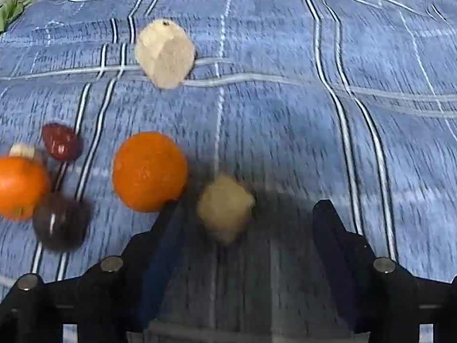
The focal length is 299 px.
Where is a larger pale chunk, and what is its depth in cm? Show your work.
Pixel: (165, 54)
Endpoints: (143, 72), (186, 33)
Size in pixels = √((186 - 143)² + (72 - 33)²) = 58 px
Physical size ≈ 3.4 cm
Depth = focal length · physical size / size in pixels = 299 · 3.4 / 58 = 17.5 cm
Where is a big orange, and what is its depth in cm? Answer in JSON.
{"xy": [150, 171], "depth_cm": 11.4}
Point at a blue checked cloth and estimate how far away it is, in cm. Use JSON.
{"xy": [396, 104], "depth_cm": 17.5}
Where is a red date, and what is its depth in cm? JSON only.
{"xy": [60, 143], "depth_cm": 13.9}
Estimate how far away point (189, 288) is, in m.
0.11
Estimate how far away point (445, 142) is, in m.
0.15
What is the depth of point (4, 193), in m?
0.10
